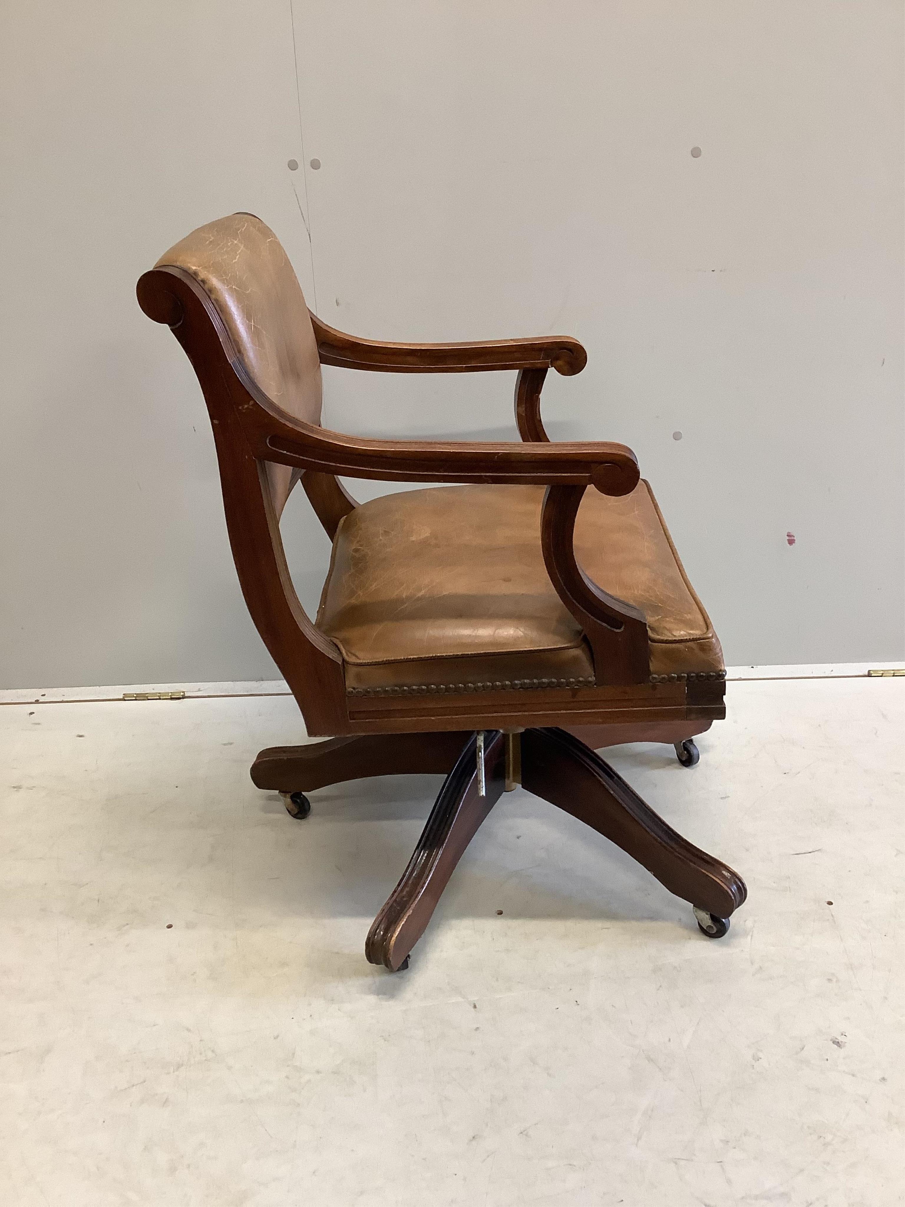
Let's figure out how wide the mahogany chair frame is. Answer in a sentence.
From the image, the width of the mahogany chair frame is estimated at 0.60 m.
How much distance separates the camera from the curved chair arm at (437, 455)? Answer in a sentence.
The distance from the camera to the curved chair arm at (437, 455) is 1.49 m.
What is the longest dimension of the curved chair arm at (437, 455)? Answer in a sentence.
In the real world, the longest dimension of the curved chair arm at (437, 455) is about 0.45 m.
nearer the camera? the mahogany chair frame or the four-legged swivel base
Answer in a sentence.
Between the mahogany chair frame and the four-legged swivel base, the one that comes first in depth is the mahogany chair frame.
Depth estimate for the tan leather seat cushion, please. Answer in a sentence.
The depth of the tan leather seat cushion is 1.67 m.
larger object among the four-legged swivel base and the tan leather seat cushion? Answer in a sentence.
Going by longest dimension, the larger of the four-legged swivel base and the tan leather seat cushion is the four-legged swivel base.
